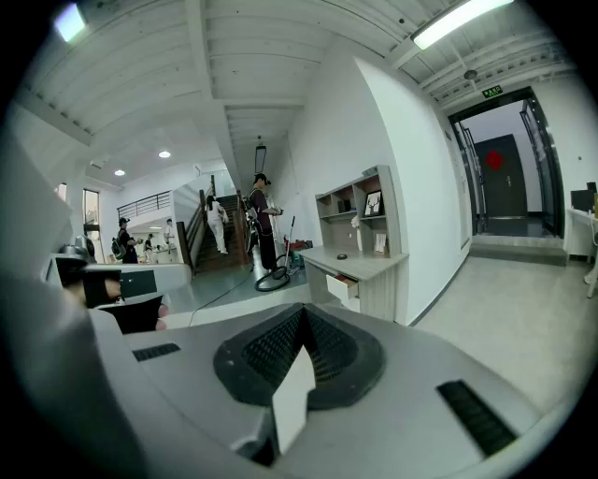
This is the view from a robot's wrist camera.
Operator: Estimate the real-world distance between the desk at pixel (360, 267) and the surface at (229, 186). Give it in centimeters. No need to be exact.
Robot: About 588cm, straight-line.
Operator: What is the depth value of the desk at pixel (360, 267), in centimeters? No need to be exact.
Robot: Roughly 80cm from the viewpoint.
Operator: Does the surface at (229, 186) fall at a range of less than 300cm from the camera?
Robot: nope
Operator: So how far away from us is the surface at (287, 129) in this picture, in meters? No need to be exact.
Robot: I'd say 2.38m.
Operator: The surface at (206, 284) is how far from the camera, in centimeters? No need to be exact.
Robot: 213cm.
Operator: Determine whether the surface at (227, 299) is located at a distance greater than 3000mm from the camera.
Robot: nope
